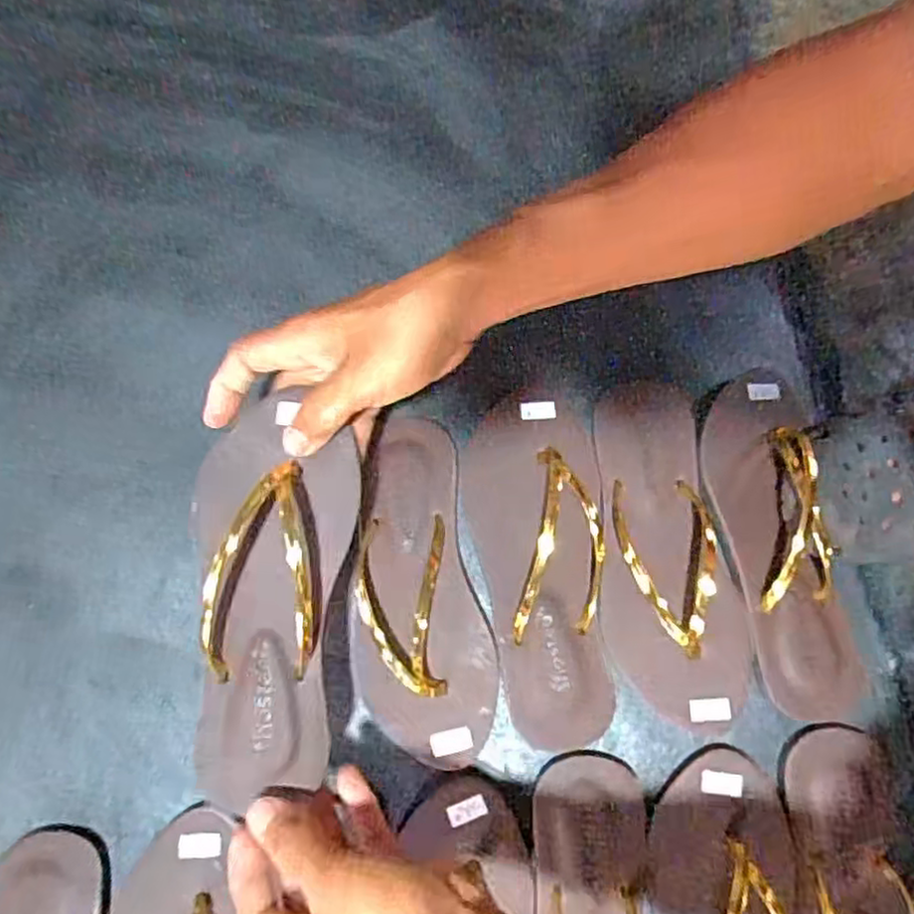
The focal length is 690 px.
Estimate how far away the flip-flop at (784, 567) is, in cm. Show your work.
Edges: (737, 377), (822, 721)
Real span ≈ 23.9 cm
Apparent span = √((822 - 737)² + (721 - 377)²) = 354 px
Distance from the camera = focal length × real span / apparent span = 690 × 23.9 / 354 = 46.6 cm
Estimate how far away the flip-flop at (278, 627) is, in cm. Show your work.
Edges: (278, 392), (278, 787)
Real span ≈ 22.0 cm
Apparent span = 787 - 392 = 395 px
Distance from the camera = focal length × real span / apparent span = 690 × 22.0 / 395 = 38.4 cm
